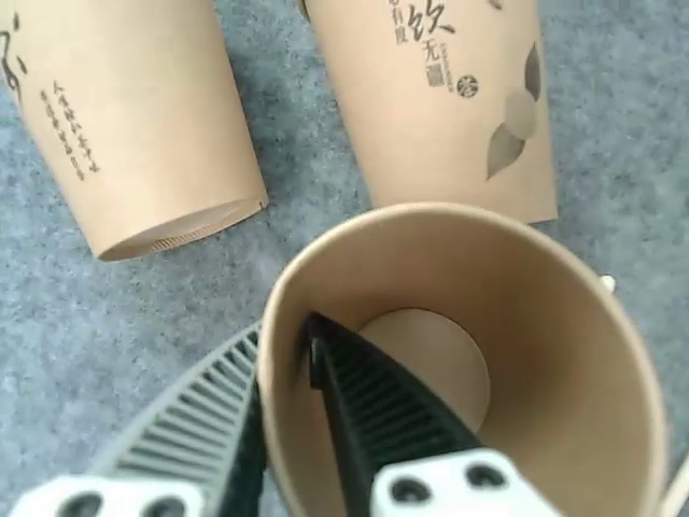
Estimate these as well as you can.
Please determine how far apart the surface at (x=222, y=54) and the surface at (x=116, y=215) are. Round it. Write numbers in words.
six centimetres

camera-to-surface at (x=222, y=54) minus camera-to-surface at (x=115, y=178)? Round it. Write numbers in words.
two centimetres

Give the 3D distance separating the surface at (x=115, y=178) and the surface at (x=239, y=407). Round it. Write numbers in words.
seven centimetres

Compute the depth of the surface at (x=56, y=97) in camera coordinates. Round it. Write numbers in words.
twelve centimetres

